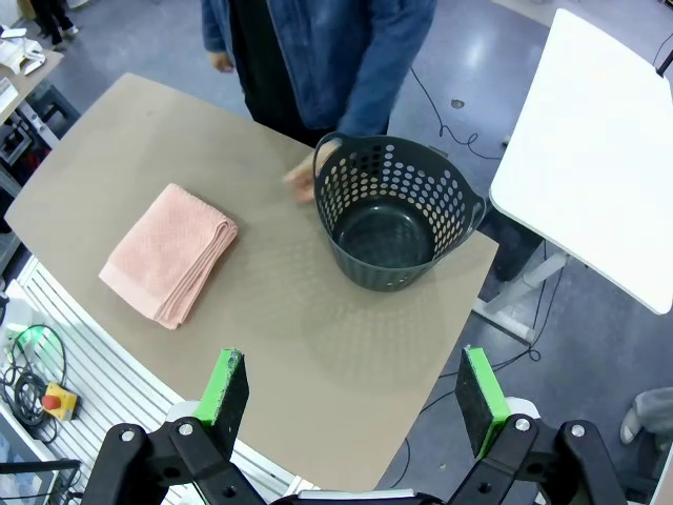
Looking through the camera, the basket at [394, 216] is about 774 millimeters away.
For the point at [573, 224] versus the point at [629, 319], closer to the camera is the point at [573, 224].
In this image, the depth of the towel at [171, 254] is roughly 690 millimeters.
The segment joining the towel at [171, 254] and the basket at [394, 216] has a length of 454 millimeters.
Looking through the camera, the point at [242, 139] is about 861 millimeters away.
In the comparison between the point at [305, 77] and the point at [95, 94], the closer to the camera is the point at [305, 77].
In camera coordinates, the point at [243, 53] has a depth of 712 millimeters.
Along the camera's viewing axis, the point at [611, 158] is 865 millimeters out.
